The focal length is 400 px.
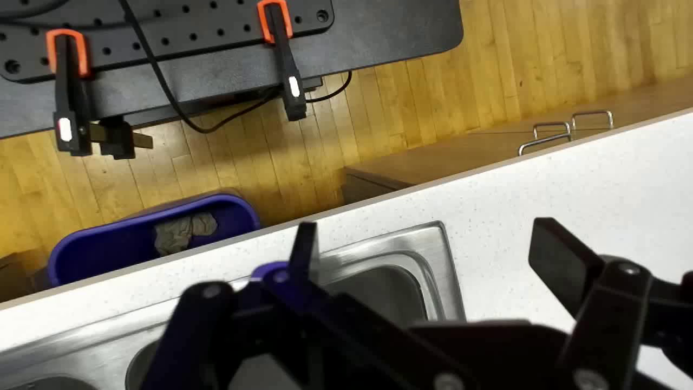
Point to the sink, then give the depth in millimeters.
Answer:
(435,254), 498 millimeters

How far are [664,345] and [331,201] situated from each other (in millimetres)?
1225

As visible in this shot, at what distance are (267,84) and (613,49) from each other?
5.333 feet

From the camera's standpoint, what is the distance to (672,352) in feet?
0.364

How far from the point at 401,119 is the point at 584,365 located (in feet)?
4.323

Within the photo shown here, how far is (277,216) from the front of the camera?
129.0 centimetres

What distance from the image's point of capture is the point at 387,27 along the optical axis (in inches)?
16.84

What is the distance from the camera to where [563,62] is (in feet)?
4.858

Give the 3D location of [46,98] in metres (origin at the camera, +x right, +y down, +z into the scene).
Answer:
(-0.276, -0.084, 0.360)

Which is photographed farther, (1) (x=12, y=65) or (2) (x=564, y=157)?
(2) (x=564, y=157)

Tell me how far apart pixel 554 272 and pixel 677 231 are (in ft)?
2.010

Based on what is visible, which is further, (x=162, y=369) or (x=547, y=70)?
(x=547, y=70)

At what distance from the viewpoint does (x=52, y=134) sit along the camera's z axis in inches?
43.82

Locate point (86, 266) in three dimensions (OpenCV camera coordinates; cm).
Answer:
(-53.2, 15.3, 79.9)

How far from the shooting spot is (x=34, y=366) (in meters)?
0.408

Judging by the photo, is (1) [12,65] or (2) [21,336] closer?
(1) [12,65]

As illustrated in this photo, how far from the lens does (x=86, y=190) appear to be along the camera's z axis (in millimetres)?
1151

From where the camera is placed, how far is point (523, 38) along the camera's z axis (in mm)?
1430
